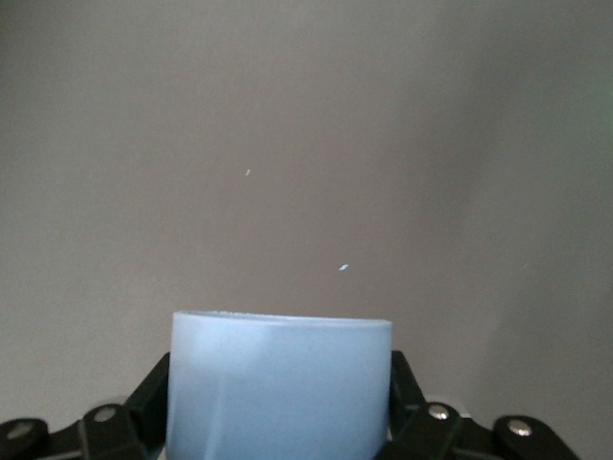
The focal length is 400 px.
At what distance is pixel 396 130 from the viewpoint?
0.46 metres

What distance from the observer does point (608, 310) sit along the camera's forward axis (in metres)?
0.50

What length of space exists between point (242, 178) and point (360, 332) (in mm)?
360

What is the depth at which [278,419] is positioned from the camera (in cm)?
10.4

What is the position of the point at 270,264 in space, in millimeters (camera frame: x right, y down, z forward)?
(-41, 40, 463)

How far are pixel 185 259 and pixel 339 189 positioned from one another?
0.636 feet

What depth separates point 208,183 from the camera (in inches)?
17.72

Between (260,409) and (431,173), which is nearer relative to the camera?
(260,409)

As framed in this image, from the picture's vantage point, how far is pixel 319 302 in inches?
18.54

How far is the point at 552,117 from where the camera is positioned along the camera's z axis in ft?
1.54

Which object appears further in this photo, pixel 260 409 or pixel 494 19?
pixel 494 19

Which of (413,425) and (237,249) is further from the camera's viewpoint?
(237,249)

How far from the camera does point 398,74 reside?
45.2 centimetres

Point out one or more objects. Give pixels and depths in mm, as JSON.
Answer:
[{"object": "cup", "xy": [279, 395], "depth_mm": 104}]

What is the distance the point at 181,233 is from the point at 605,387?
0.56 meters

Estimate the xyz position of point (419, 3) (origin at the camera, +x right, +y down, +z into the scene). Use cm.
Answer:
(12.7, -25.4, 44.7)

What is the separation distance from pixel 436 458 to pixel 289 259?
0.38 m

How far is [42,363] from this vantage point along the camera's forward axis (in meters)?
0.46
